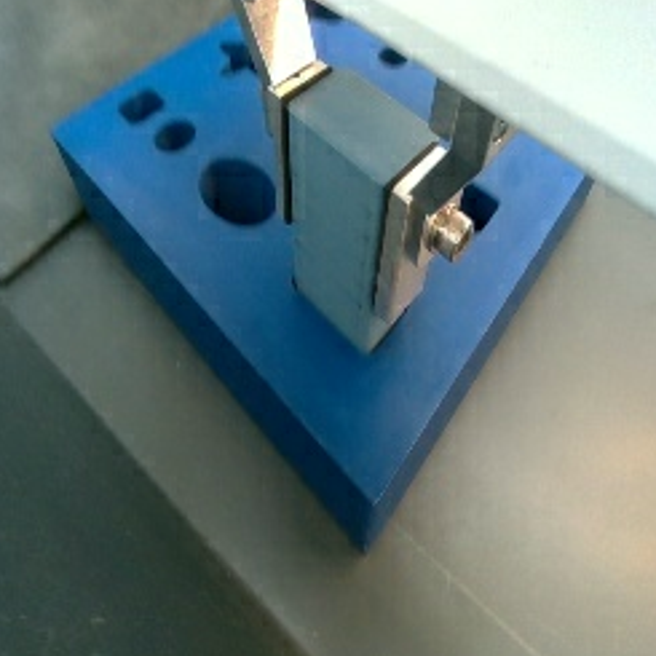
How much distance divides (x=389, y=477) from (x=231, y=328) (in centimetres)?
7.3

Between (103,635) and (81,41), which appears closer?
(103,635)

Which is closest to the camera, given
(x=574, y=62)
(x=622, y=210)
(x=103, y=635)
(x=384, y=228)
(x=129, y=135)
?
(x=574, y=62)

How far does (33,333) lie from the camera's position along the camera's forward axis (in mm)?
223

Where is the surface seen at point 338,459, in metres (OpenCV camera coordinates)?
(0.004, 0.033, 0.140)

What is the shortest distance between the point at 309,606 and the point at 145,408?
0.105m

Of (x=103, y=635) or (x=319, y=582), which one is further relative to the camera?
(x=319, y=582)

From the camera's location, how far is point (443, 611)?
163 millimetres

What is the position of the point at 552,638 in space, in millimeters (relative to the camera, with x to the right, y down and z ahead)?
(85, 88, 159)

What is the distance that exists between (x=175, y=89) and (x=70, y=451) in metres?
0.167

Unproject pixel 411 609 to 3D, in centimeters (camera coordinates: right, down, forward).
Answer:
(3.2, 8.2, 16.3)

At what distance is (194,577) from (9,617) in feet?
0.239

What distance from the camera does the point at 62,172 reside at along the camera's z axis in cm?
25.5

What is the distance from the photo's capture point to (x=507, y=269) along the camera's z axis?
177mm

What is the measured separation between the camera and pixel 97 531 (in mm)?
117

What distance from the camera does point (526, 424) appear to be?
0.653 feet

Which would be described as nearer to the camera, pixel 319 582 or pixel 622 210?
pixel 319 582

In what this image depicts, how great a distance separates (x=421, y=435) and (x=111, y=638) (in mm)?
100

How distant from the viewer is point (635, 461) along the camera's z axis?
0.191m

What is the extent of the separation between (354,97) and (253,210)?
0.107 meters

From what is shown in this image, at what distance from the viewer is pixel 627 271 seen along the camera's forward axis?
0.242 meters

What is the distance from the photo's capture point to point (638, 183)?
0.204 ft

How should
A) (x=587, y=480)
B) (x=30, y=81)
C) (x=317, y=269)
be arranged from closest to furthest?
(x=317, y=269), (x=587, y=480), (x=30, y=81)
